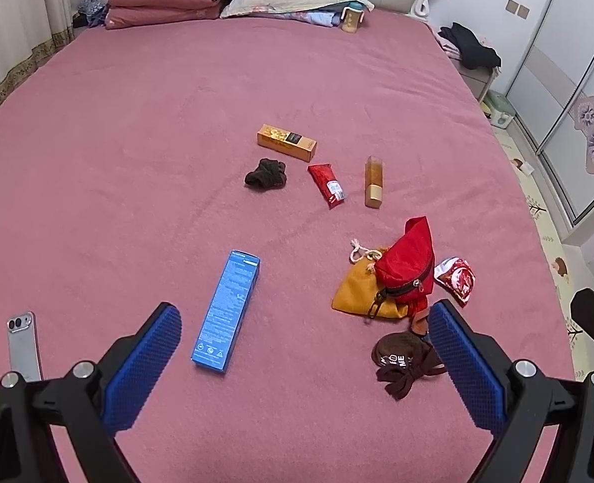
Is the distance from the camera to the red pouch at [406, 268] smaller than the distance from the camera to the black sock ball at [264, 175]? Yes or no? yes
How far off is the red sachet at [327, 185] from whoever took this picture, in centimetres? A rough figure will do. 58 centimeters
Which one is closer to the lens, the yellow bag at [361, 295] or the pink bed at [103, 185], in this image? the yellow bag
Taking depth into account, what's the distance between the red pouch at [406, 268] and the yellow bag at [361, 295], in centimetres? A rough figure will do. 8 centimeters
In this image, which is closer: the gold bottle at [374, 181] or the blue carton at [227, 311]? the blue carton
